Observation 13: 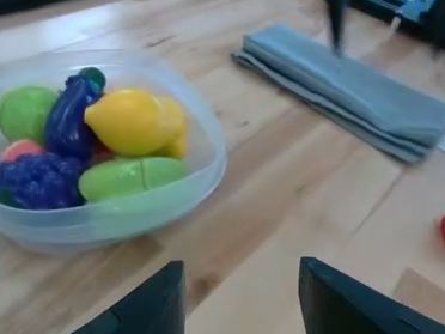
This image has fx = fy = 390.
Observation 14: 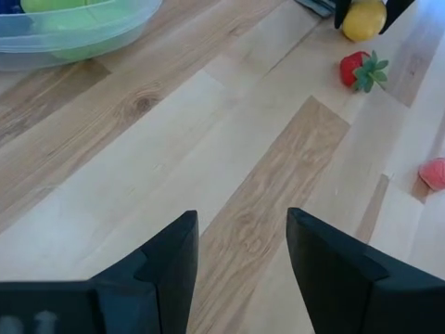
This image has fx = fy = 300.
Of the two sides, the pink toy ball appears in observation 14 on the right.
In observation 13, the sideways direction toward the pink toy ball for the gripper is left.
